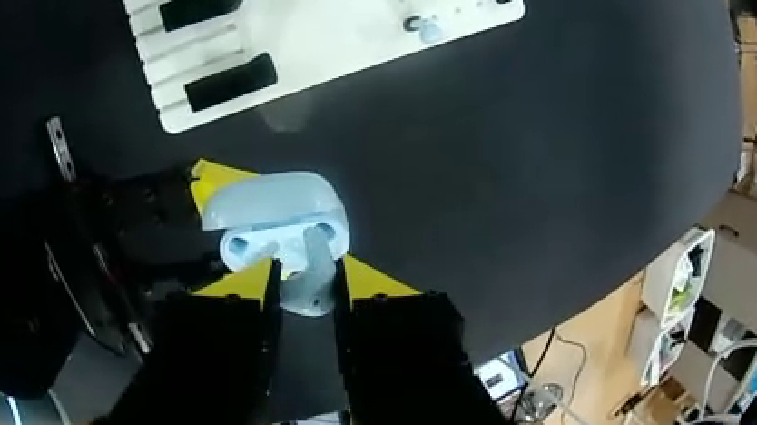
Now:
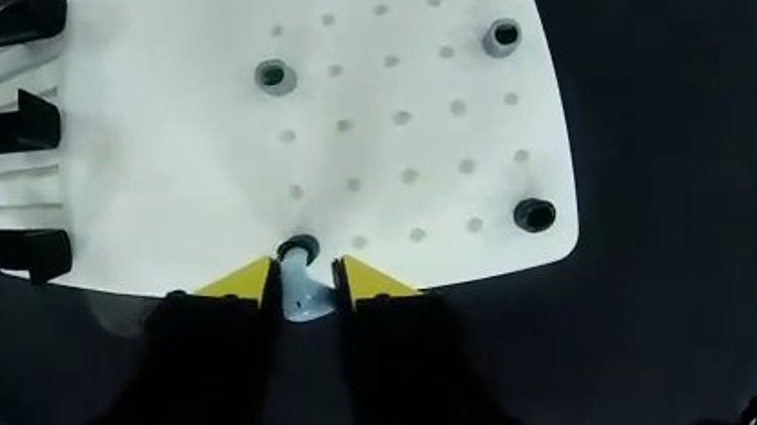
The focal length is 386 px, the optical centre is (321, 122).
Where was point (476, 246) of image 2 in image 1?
[482, 12]
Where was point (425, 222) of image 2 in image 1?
[459, 4]
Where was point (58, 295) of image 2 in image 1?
[239, 119]
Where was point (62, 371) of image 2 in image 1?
hidden
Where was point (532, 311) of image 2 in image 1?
[514, 45]
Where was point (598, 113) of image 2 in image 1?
out of view
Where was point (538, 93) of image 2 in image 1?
out of view
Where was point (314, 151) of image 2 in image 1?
out of view
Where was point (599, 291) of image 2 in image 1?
[542, 36]
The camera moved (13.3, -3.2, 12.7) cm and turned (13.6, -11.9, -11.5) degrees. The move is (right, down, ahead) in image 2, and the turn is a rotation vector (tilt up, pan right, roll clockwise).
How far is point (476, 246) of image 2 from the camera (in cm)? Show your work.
Match in image 1: (482, 12)
Lens distortion: too large to triangulate
Estimated depth ≈ 11.8 cm
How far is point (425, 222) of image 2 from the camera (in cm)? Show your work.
Match in image 1: (459, 4)
Lens distortion: too large to triangulate
Estimated depth ≈ 12.3 cm
